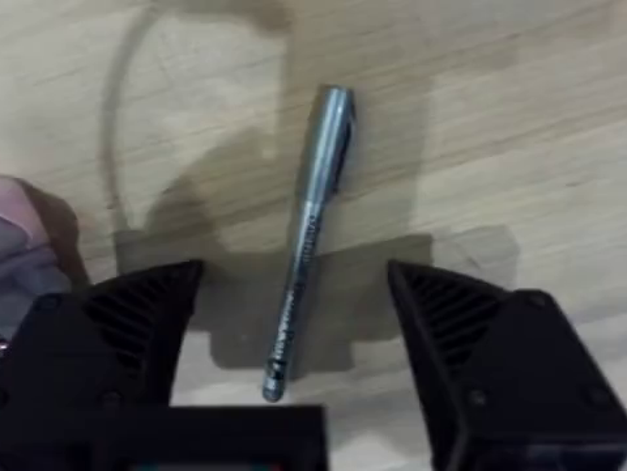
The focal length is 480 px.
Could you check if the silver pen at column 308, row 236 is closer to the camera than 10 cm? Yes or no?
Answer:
no
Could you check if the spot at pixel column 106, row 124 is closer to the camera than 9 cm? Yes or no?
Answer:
no
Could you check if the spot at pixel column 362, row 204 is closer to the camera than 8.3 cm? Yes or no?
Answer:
no
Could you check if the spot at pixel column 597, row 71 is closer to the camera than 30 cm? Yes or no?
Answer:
yes
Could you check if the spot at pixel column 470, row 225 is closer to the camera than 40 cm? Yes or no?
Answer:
yes
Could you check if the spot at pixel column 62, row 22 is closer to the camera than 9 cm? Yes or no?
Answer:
no
